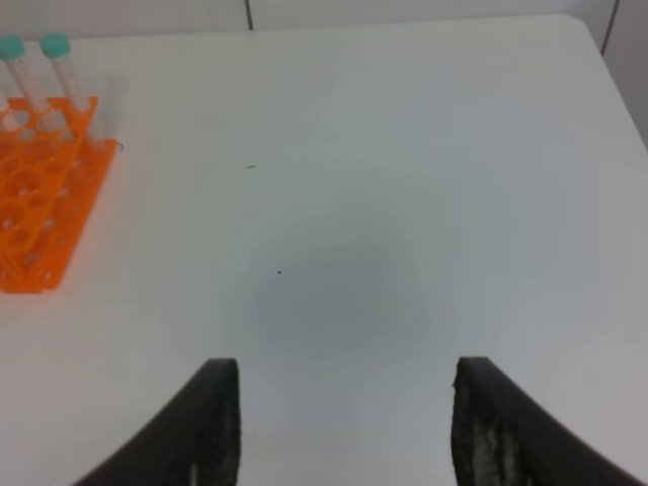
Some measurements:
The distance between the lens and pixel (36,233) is 431 millimeters.
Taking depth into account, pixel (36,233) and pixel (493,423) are 406 millimeters apart.
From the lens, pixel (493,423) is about 95 millimeters away.
